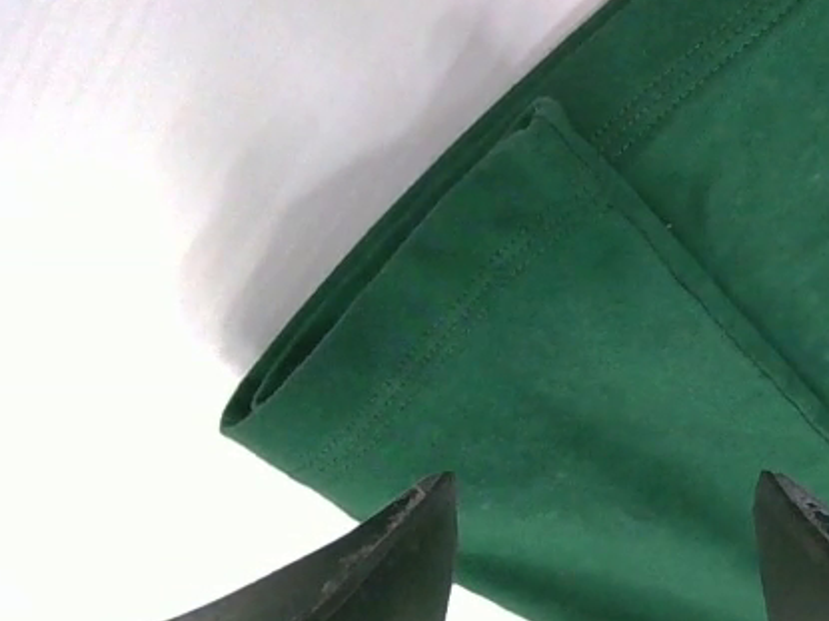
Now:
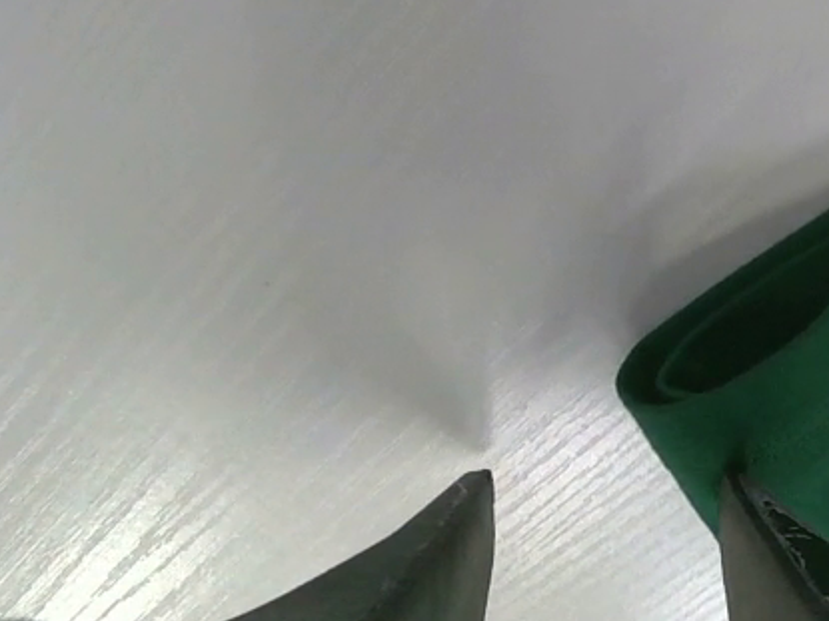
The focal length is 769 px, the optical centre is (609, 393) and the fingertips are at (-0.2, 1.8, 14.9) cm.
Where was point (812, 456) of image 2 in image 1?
[380, 441]
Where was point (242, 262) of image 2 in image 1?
out of view
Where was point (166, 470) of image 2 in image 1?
out of view
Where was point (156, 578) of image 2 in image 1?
out of view
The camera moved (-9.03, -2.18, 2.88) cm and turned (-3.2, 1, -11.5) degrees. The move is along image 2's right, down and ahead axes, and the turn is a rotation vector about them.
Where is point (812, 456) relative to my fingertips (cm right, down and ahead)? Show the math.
In image 1: (380, 441)
Lens distortion: small
Corrected for the turn = (380, 441) rotated by (3.2, -1, 11.5) degrees = (365, 350)
Parallax in x = 365 - 812 = -447 px
Pixels from centre = 365 - 609 = -244 px
Depth = (focal length * move right - pixels from centre * move ahead) / parallax = (769 * (-9.03) - (-244) * 2.88) / (-447) = (-6944.07 - (-702.72)) / (-447) = -6241.35 / (-447) = 14.0 cm
Right of the camera = (x - centre x) * depth / focal length = (812 - 609) * 14.0 / 769 = 3.7 cm
Down from the camera = (y - centre y) * depth / focal length = (456 - 393) * 14.0 / 769 = 1.1 cm
From the fingertips = (right, down, depth) - fingertips = (3.7, 1.1, 14.0) - (-0.2, 1.8, 14.9) = (3.9, -0.7, -0.9) cm
Is that point where the fingertips would close? maybe
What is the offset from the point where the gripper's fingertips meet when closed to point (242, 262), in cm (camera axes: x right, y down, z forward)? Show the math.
In image 1: out of view, so can't triangulate
Depth ~ 13.4 cm
Right of the camera = (x - centre x) * depth / focal length = (242 - 609) * 13.4 / 769 = -6.4 cm
Down from the camera = (y - centre y) * depth / focal length = (262 - 393) * 13.4 / 769 = -2.3 cm
From the fingertips = (right, down, depth) - fingertips = (-6.4, -2.3, 13.4) - (-0.2, 1.8, 14.9) = (-6.2, -4.1, -1.5) cm
Is that point where the fingertips would close? no
